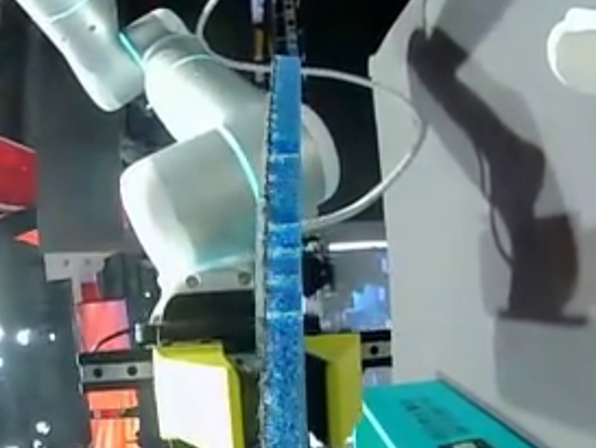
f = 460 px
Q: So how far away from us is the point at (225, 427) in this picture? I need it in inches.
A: 3.7
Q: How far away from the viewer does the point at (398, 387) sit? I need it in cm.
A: 63.2
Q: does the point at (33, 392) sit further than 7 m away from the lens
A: no
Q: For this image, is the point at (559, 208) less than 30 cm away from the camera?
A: no
